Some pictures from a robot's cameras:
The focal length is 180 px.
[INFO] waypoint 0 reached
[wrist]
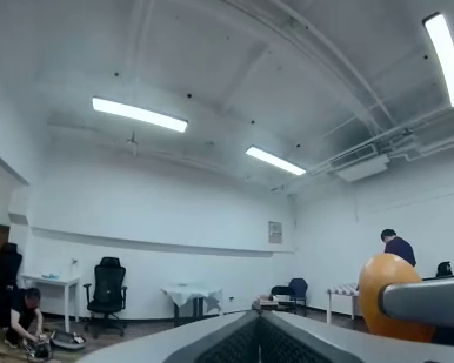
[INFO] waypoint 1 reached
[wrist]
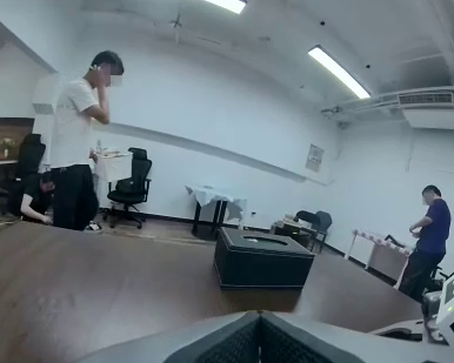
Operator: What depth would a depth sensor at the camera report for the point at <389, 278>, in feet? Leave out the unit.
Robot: 7.2
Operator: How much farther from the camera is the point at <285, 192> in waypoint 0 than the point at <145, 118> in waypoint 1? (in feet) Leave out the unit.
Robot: 6.0
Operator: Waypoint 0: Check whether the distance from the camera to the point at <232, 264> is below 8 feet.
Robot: No.
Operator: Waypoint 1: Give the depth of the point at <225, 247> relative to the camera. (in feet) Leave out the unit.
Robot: 1.3
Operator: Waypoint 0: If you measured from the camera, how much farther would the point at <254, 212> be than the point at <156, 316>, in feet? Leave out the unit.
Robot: 5.7
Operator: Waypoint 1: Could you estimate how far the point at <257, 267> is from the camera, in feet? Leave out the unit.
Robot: 1.3
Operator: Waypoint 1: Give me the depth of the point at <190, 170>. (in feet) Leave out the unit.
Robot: 11.5
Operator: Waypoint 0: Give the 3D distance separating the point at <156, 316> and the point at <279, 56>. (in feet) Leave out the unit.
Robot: 15.6
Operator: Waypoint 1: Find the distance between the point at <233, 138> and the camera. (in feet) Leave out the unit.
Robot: 11.9
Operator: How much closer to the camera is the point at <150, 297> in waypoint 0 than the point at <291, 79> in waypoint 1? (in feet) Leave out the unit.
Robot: 2.0
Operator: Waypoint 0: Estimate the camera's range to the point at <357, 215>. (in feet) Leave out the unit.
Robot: 10.9
